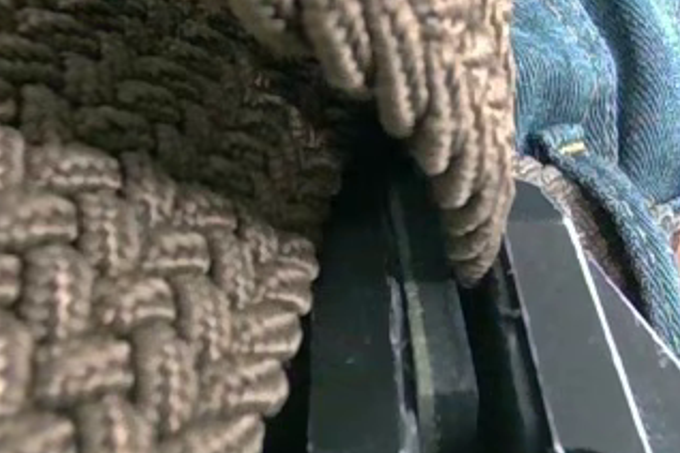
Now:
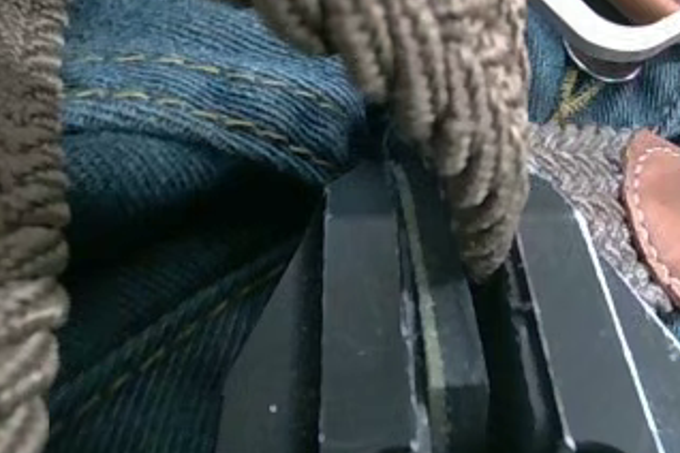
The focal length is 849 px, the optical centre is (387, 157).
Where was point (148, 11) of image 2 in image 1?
hidden
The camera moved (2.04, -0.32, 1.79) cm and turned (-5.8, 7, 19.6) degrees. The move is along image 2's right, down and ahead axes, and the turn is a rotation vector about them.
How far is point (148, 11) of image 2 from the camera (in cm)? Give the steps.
In image 1: hidden, so can't triangulate
Depth by eye ≈ 9.6 cm
